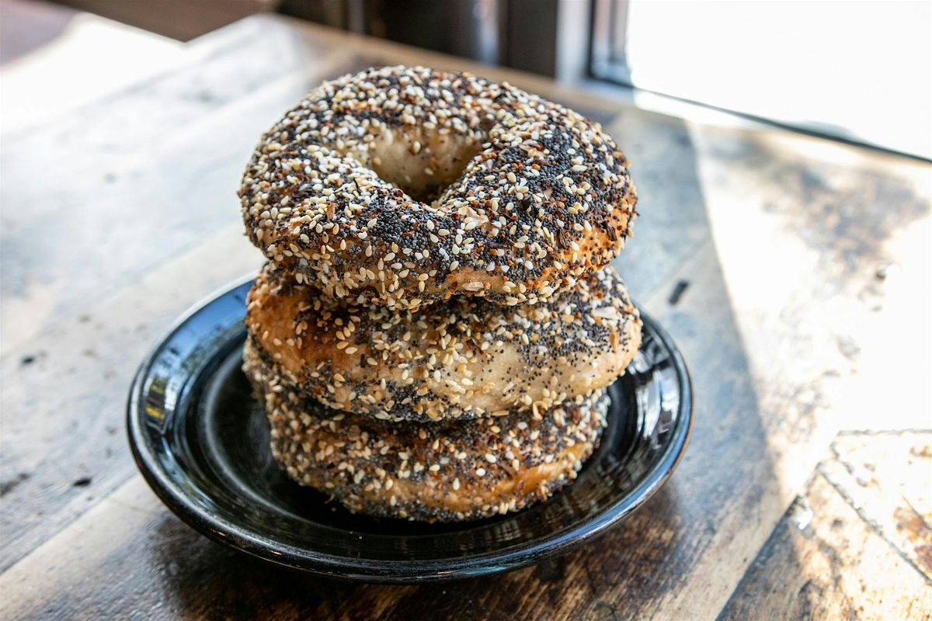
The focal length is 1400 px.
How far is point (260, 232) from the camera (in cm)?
40.6
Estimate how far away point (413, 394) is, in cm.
40.9
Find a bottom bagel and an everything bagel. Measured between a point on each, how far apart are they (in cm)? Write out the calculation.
Bottom bagel: pixel (428, 453), depth: about 42.5 cm
Everything bagel: pixel (444, 350), depth: about 41.0 cm
Difference across the image: about 3.2 cm
Depth difference = 42.5 - 41.0 = 1.5 cm
Straight-line distance = sqrt(difference across the image^2 + depth difference^2) = sqrt(3.2^2 + 1.5^2) = 3.5 cm
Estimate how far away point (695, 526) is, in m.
0.45
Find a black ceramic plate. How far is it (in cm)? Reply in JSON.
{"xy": [318, 532], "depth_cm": 40.8}
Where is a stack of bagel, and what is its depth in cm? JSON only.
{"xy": [437, 290], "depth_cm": 39.0}
